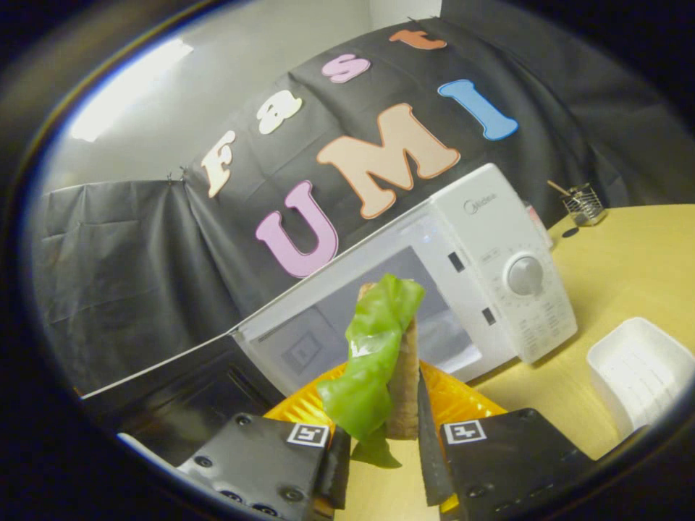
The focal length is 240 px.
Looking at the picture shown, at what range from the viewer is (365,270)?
24.0 centimetres

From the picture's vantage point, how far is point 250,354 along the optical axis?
11.31 inches

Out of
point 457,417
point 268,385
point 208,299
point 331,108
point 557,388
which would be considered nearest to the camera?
point 457,417

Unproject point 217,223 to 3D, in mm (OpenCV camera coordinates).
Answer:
(-596, -187, 928)

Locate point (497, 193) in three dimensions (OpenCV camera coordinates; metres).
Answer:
(0.136, -0.073, 0.175)

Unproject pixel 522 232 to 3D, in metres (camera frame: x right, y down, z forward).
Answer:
(0.163, -0.032, 0.173)

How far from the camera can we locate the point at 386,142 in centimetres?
62.4

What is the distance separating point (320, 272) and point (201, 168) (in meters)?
1.19

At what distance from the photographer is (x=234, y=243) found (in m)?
0.90

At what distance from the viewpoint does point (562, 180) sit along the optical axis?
1.479ft

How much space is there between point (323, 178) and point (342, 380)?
2.366 ft

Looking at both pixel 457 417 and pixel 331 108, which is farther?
pixel 331 108

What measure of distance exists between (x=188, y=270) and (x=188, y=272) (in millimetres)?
12

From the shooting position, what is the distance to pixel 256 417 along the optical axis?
6.5 centimetres

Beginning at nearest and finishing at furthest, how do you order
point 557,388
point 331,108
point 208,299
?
point 557,388, point 331,108, point 208,299

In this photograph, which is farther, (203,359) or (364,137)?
(364,137)

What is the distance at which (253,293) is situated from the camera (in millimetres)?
898

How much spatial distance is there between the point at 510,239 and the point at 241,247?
921mm

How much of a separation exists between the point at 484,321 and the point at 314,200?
648 millimetres

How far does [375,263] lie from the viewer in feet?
0.77

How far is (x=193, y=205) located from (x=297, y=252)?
0.75m

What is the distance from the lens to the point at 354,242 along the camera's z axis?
0.71 metres

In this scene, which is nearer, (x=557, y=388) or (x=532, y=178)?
(x=557, y=388)
